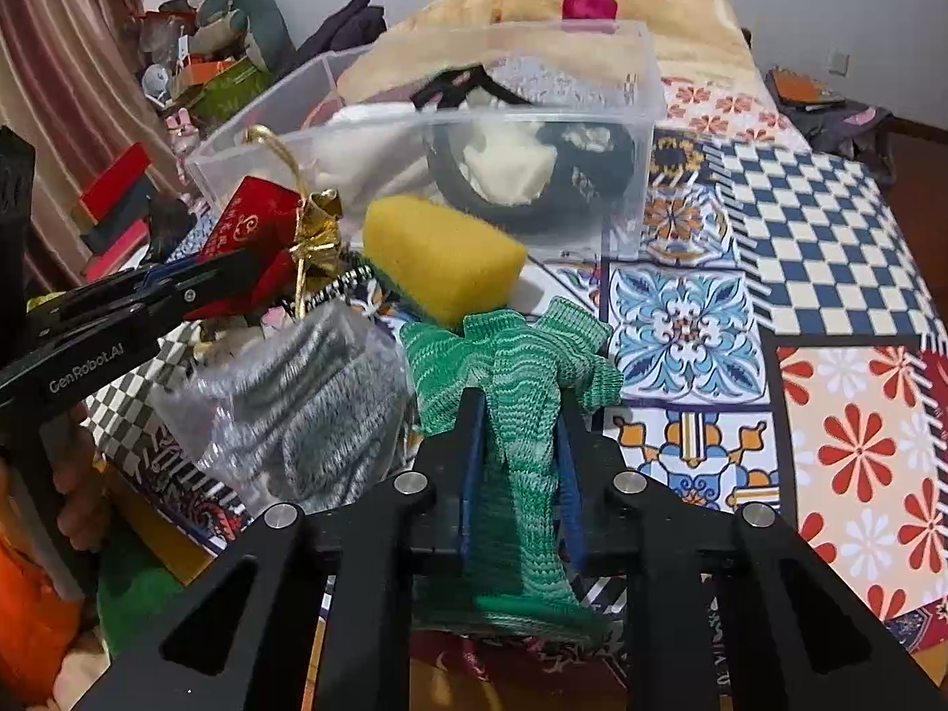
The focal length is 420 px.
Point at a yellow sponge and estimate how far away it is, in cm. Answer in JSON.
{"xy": [443, 259], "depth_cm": 14.8}
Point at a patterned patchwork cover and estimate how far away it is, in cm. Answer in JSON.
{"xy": [782, 352], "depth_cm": 14.5}
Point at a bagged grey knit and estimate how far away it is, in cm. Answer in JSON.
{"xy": [303, 419], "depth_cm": 9.9}
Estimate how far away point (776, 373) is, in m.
0.140
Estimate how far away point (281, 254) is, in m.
0.173
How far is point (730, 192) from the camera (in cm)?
21.0
